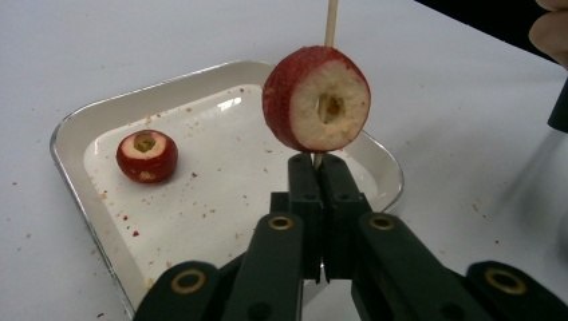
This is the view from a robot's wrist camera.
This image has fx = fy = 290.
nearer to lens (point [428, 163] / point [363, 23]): point [428, 163]
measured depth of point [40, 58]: 22 centimeters
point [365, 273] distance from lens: 7 centimeters
